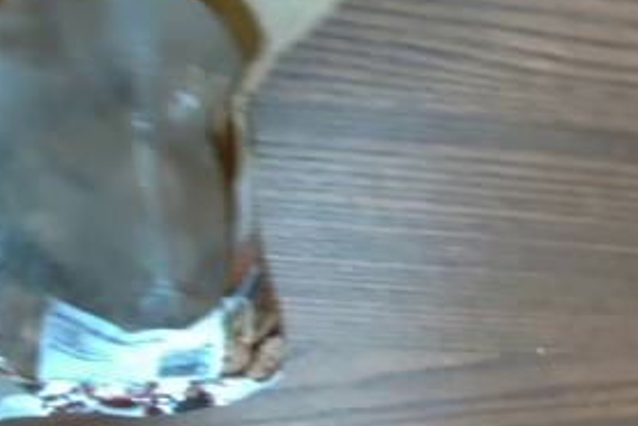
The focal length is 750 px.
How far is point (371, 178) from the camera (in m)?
0.21
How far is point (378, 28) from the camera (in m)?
0.18
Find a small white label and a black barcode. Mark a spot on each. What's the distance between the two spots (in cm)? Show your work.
Small white label: at (93, 351), depth ≈ 19.3 cm
Black barcode: at (180, 362), depth ≈ 20.5 cm
Offset in the image plane ≈ 2.1 cm
Depth offset = 20.5 - 19.3 = 1.2 cm
Distance = sqrt(offset in the image plane^2 + depth offset^2) = sqrt(2.1^2 + 1.2^2) = 2.4 cm
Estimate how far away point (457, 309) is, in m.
0.24
